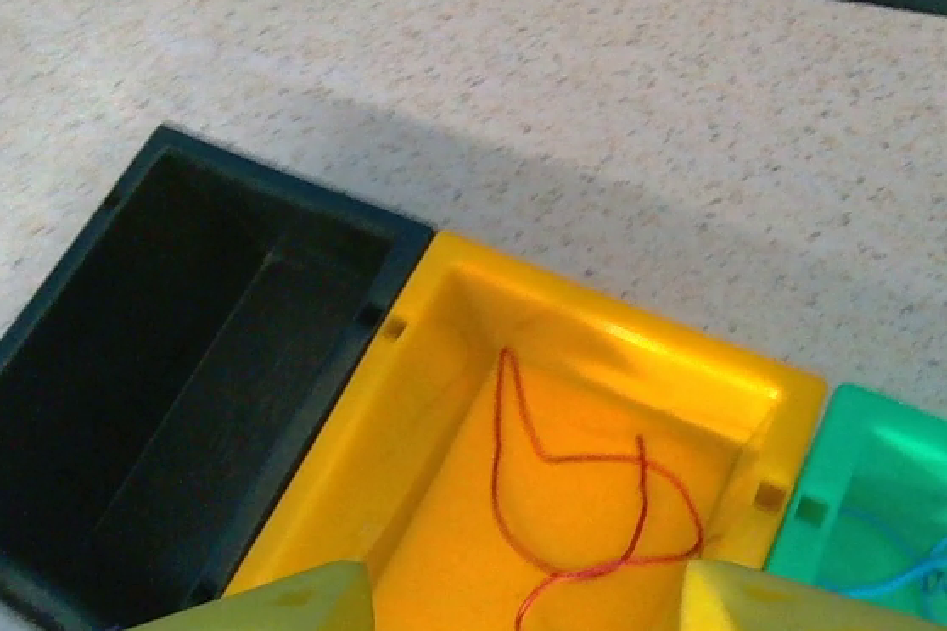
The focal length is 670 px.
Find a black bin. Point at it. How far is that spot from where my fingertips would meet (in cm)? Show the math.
Where the fingertips would meet: pixel (524, 594), depth ≈ 9.3 cm
Black bin: pixel (173, 358), depth ≈ 28.0 cm
Ahead = object depth − fingertip depth = 28.0 − 9.3 = 18.7 cm
Right of the fingertips ≈ -14.6 cm
Down from the fingertips ≈ -3.0 cm
Total distance = √(ahead² + right² + down²) = √(18.7² + (-14.6)² + (-3.0)²) = 23.9 cm
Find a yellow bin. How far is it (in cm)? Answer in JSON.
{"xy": [599, 299], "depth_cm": 19.2}
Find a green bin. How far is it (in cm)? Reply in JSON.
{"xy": [920, 418], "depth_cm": 16.5}
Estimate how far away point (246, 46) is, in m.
0.36
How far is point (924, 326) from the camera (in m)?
0.25
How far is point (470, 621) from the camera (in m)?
0.23
